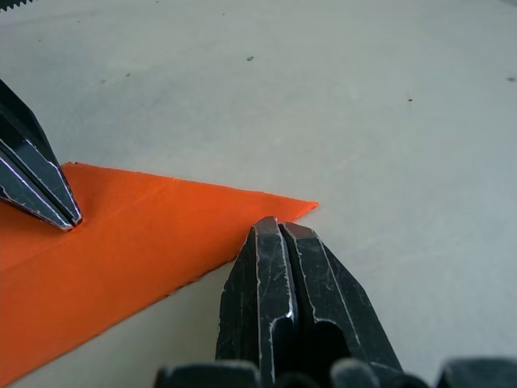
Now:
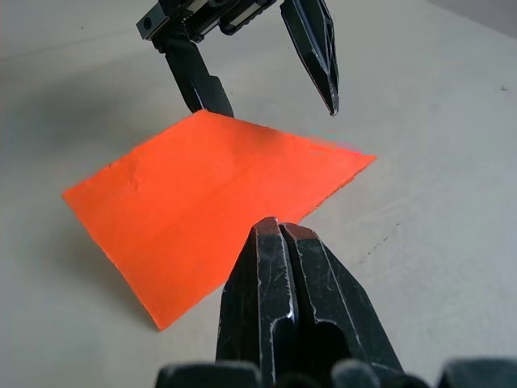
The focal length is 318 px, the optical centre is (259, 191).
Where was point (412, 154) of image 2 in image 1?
[354, 176]
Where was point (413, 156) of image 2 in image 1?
[355, 179]
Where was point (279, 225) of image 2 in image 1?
on the gripper
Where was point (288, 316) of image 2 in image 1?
on the gripper
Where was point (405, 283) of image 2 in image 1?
out of view
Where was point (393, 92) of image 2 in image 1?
[341, 77]
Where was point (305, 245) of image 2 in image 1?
on the gripper
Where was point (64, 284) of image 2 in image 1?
out of view
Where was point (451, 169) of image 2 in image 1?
[414, 203]
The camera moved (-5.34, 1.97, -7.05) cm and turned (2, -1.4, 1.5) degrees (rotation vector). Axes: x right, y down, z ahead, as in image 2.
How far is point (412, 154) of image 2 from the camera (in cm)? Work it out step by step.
Match in image 1: (354, 176)
Lens distortion: small
Corrected for the turn = (354, 176) rotated by (-2, 1.4, -1.5) degrees = (362, 184)
Shift in x = 362 - 412 = -50 px
Pixels from centre = 362 - 259 = 103 px
Depth = (focal length * move right - pixels from centre * move ahead) / shift = (318 * (-5.34) - 103 * (-7.05)) / (-50) = (-1698.12 - (-726.15)) / (-50) = -971.97 / (-50) = 19.4 cm
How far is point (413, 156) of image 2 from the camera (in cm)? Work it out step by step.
Match in image 1: (355, 179)
Lens distortion: small
Corrected for the turn = (355, 179) rotated by (-2, 1.4, -1.5) degrees = (363, 187)
Shift in x = 363 - 413 = -50 px
Pixels from centre = 363 - 259 = 104 px
Depth = (focal length * move right - pixels from centre * move ahead) / shift = (318 * (-5.34) - 104 * (-7.05)) / (-50) = (-1698.12 - (-733.2)) / (-50) = -964.92 / (-50) = 19.3 cm
